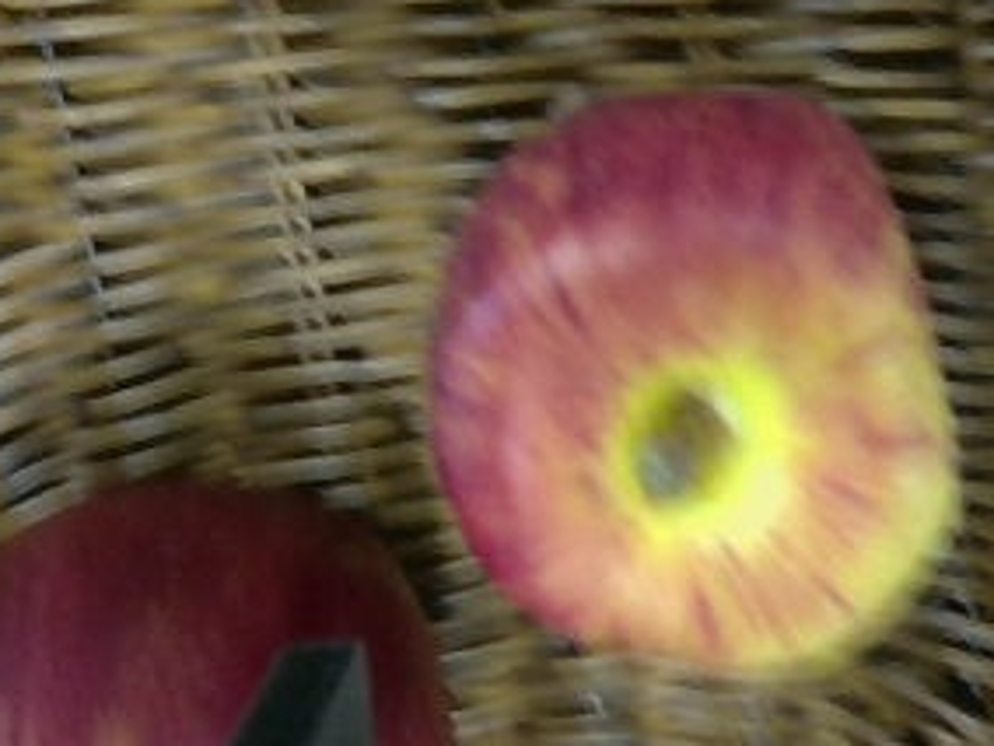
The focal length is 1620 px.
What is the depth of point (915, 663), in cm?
26.2
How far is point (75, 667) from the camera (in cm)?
19.0
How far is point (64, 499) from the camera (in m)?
0.246
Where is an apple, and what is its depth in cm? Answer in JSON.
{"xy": [691, 411], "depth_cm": 18.3}
